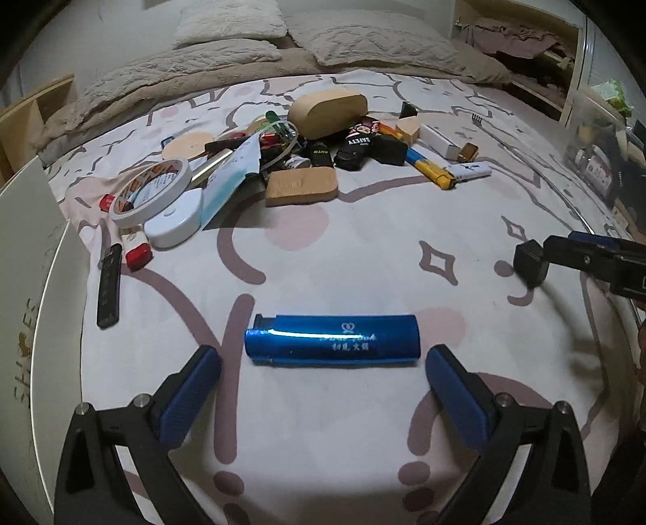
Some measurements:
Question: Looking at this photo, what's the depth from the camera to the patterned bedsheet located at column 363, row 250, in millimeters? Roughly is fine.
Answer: roughly 148 millimetres

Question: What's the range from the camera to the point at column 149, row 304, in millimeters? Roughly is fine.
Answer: roughly 129 millimetres

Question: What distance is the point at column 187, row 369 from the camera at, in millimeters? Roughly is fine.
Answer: roughly 85 millimetres

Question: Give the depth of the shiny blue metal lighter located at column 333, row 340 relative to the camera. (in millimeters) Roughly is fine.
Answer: roughly 105 millimetres

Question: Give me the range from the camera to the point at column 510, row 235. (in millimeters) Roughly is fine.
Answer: roughly 159 millimetres

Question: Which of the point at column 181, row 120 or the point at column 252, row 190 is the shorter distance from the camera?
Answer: the point at column 252, row 190

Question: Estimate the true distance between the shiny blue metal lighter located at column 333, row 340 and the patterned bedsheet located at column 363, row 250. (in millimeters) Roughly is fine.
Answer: roughly 64 millimetres

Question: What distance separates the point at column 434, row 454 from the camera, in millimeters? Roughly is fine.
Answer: roughly 80 millimetres

